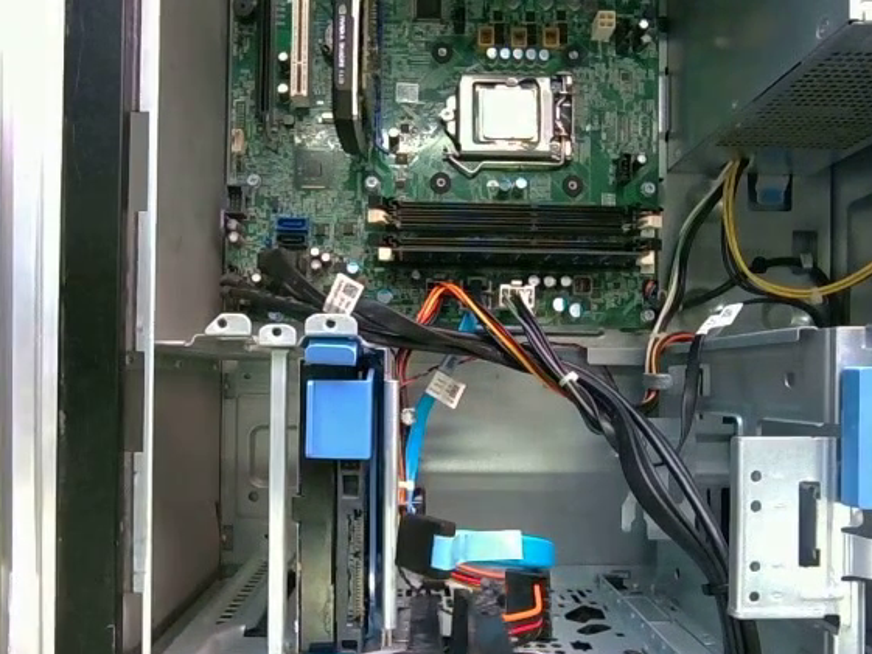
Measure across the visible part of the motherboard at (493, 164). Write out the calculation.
True span ~ 24.3 cm
Edges: (229, 164), (658, 164)
Span in the image = 658 - 229 = 429 px
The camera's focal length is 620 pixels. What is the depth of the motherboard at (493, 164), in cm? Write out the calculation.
Depth = focal length * true span / span in the image = 620 * 24.3 / 429 = 35.1 cm
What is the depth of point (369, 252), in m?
0.344
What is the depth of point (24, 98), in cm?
35.7
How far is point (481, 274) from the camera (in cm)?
33.8
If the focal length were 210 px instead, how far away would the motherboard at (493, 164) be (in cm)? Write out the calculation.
Depth = focal length * true span / span in the image = 210 * 24.3 / 429 = 11.9 cm
